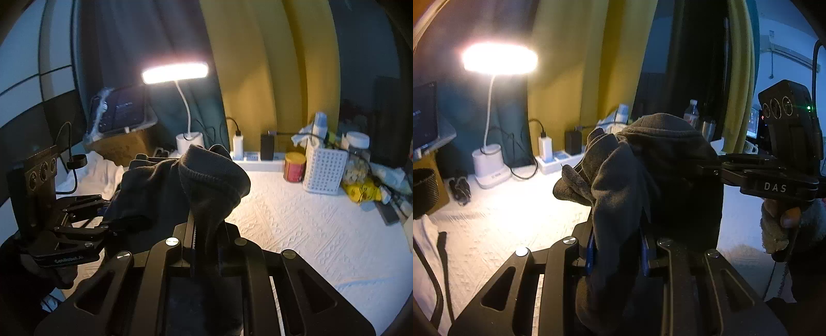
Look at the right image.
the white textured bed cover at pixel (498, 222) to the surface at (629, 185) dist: 271 millimetres
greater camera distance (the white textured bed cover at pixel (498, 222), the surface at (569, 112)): the surface at (569, 112)
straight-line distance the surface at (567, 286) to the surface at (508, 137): 433 millimetres
